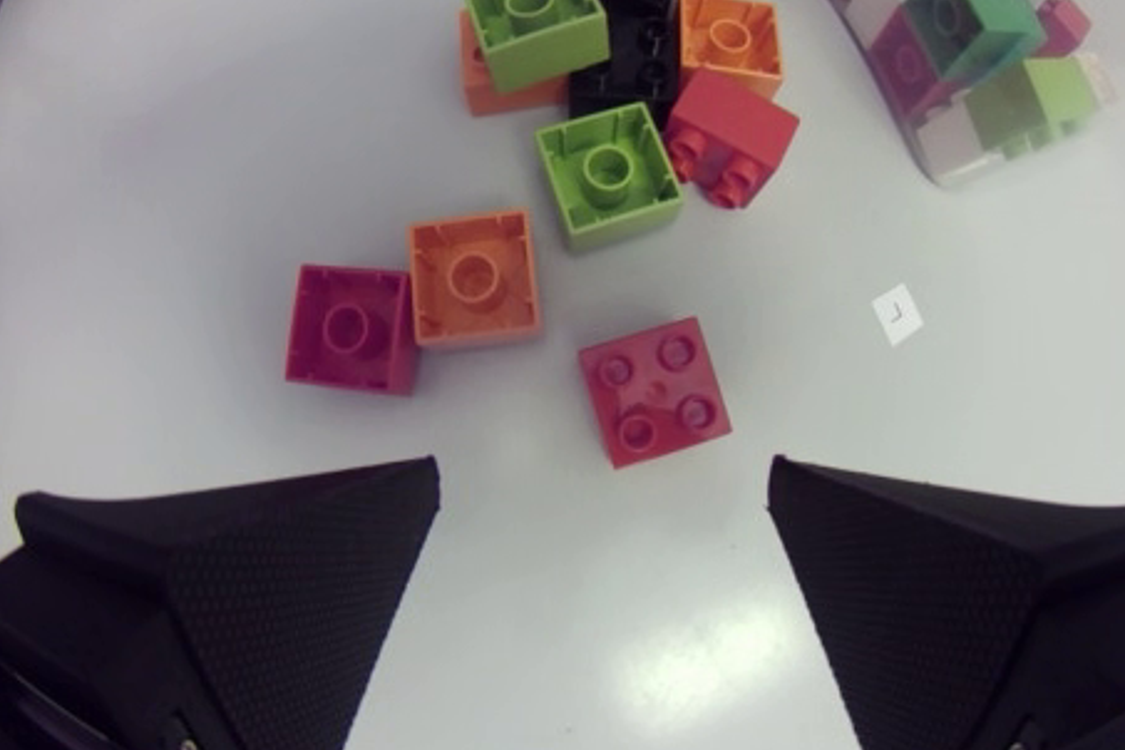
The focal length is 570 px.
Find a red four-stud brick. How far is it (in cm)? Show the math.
Position in the image: (654, 391)
Endpoints: (594, 411), (715, 374)
Span in pixels = √((715 - 594)² + (411 - 374)²) = 127 px
Actual span ≈ 3.2 cm
Depth = focal length · actual span / span in pixels = 570 · 3.2 / 127 = 14.4 cm
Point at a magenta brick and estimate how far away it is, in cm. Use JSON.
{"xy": [351, 324], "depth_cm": 14.0}
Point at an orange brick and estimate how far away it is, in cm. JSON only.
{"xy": [473, 274], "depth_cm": 14.6}
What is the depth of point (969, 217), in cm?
17.5
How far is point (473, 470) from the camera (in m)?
0.153
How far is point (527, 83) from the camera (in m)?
0.141
